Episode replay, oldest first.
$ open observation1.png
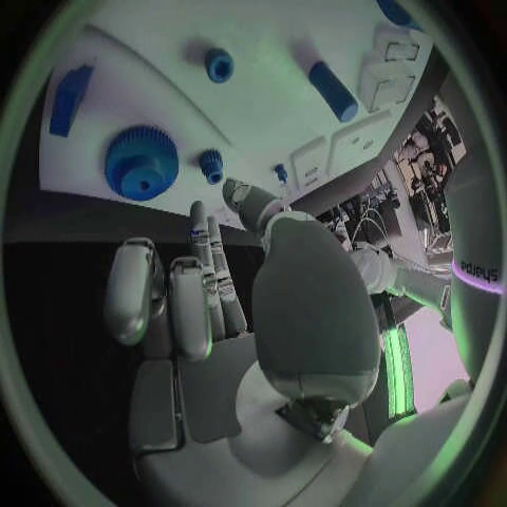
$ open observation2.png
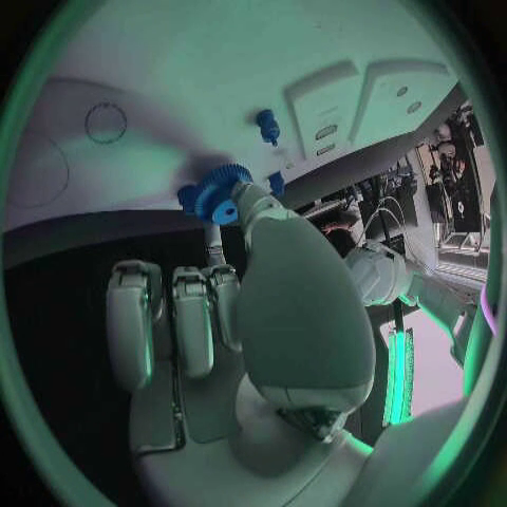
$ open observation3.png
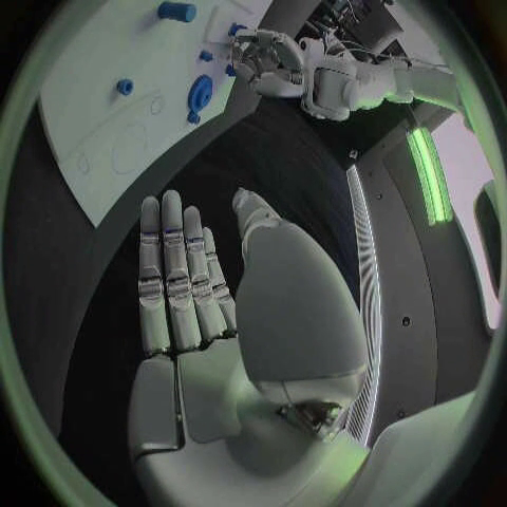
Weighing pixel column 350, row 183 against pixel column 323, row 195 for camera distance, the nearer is pixel column 323, row 195.
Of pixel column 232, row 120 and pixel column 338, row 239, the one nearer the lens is pixel column 232, row 120.
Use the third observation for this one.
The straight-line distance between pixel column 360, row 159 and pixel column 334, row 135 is 75 centimeters.
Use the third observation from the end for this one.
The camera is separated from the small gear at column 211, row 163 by 12 centimeters.
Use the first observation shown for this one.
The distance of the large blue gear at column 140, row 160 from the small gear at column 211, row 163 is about 6 centimeters.
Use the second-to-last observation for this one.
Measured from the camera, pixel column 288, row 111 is 9 centimeters away.
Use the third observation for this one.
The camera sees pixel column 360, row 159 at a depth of 236 centimeters.
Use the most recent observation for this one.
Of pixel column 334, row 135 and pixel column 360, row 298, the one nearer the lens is pixel column 360, row 298.
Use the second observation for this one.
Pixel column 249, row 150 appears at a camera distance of 12 centimeters.
